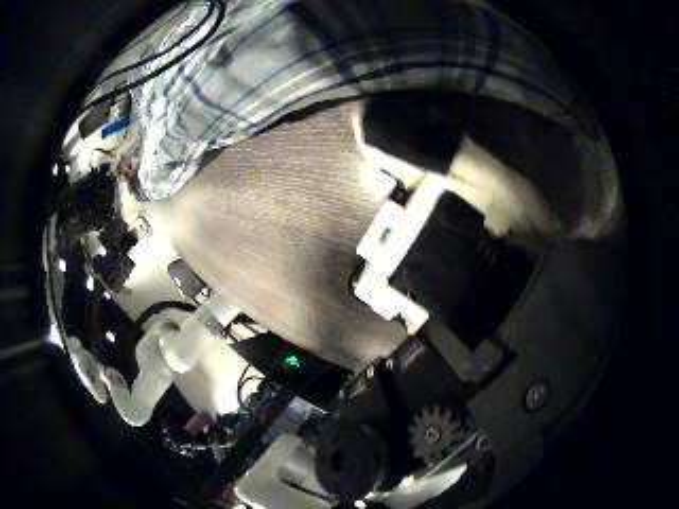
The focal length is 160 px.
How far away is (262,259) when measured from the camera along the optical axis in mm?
126

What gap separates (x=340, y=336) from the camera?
5.62 inches

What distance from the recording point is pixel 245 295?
8.12 inches

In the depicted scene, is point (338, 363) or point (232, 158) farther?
point (338, 363)

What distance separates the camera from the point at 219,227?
134mm

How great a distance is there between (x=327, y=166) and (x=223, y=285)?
10.73 inches

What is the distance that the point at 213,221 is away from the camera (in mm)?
134

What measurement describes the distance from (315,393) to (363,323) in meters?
0.385

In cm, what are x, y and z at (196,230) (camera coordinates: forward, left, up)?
(17.2, 18.4, 2.7)

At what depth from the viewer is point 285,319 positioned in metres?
0.180

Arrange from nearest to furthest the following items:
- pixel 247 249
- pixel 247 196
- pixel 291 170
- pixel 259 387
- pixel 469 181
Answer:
pixel 469 181 → pixel 291 170 → pixel 247 196 → pixel 247 249 → pixel 259 387

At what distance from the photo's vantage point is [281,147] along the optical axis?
65 millimetres

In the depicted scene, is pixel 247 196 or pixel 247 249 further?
pixel 247 249

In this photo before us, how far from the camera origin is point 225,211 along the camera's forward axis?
113 mm

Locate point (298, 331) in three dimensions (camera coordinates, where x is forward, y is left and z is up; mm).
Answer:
(189, 45, -105)

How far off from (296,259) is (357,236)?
0.161 feet

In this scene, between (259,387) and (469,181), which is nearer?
(469,181)

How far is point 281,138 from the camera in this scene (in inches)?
2.46

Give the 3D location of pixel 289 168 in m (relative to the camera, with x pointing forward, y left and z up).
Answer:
(0.070, 0.021, 0.039)

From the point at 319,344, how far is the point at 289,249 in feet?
0.475

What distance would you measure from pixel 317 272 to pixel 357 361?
142 mm

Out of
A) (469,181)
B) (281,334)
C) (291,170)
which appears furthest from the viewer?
(281,334)

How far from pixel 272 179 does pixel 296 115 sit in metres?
0.035
